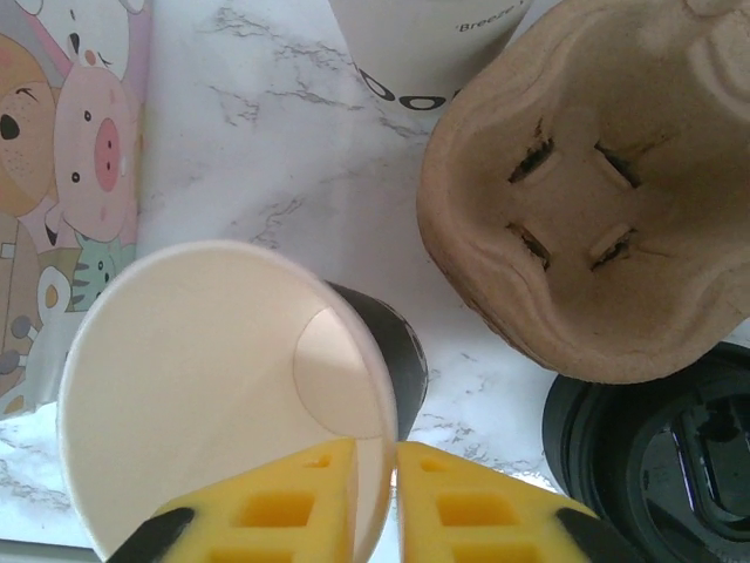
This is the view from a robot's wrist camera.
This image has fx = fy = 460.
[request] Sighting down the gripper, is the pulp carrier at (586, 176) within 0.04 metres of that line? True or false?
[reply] false
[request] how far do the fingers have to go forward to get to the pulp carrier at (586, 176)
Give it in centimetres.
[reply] 10.7 centimetres
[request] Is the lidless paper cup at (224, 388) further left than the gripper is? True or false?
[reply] true
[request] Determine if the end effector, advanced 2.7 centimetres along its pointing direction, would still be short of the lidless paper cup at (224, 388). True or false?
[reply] true
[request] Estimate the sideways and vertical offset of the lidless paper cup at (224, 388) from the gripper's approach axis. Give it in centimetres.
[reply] left: 5.1 centimetres, down: 2.5 centimetres
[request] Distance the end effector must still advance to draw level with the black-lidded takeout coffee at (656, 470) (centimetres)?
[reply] 4.0 centimetres
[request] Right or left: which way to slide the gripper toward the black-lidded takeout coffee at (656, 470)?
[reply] right
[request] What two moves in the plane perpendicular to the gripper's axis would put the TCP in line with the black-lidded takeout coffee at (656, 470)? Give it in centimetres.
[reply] right: 9.1 centimetres, down: 4.6 centimetres
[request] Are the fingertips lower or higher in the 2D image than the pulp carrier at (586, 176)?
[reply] lower
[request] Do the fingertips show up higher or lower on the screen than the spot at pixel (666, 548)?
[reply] higher
